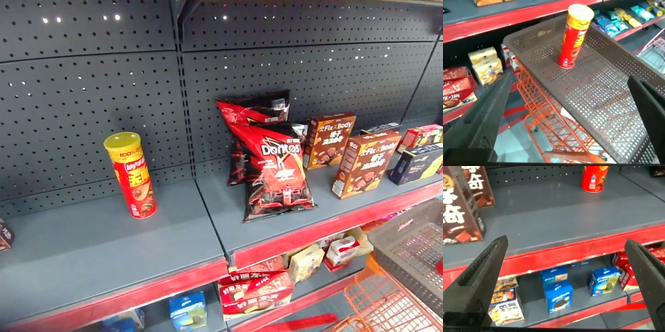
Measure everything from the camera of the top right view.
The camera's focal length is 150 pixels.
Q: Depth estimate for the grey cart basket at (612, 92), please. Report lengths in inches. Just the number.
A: 20.6
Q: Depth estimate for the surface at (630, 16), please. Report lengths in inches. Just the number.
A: 49.4
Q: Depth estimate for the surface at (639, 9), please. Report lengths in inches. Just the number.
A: 52.0
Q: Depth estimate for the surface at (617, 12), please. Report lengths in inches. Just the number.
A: 48.9
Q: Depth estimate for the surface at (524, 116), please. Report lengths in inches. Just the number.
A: 44.0
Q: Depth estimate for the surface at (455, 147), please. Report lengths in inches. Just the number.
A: 2.5
